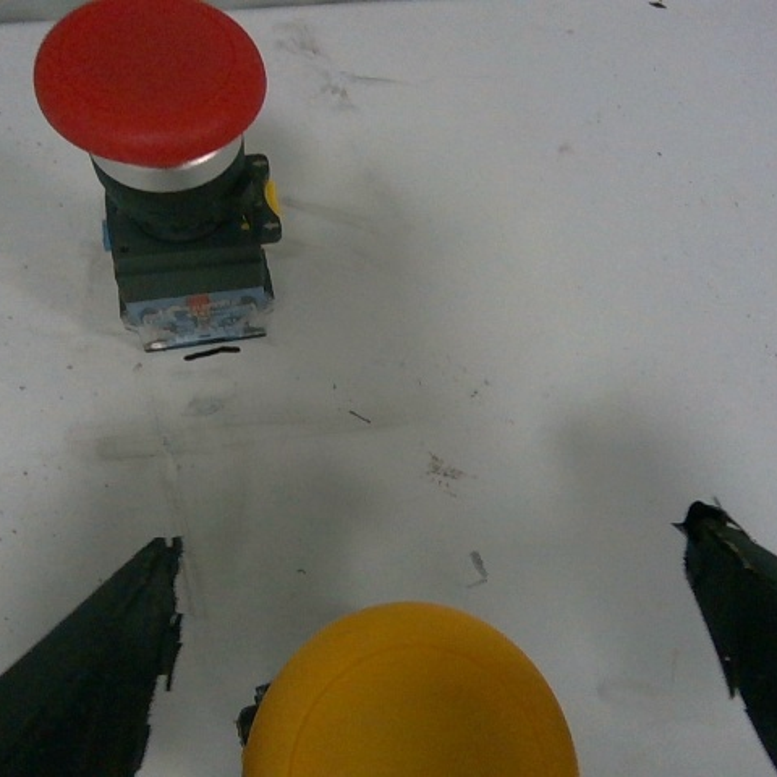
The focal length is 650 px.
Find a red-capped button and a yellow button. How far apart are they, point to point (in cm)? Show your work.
Red-capped button: pixel (152, 83), depth: about 11.0 cm
Yellow button: pixel (408, 698), depth: about 7.2 cm
Offset in the image plane: about 9.7 cm
Depth offset = 11.0 - 7.2 = 3.8 cm
Straight-line distance = sqrt(offset in the image plane^2 + depth offset^2) = sqrt(9.7^2 + 3.8^2) = 10.4 cm
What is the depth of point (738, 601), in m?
0.087
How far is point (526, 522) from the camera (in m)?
0.161
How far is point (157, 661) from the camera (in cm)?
9.1
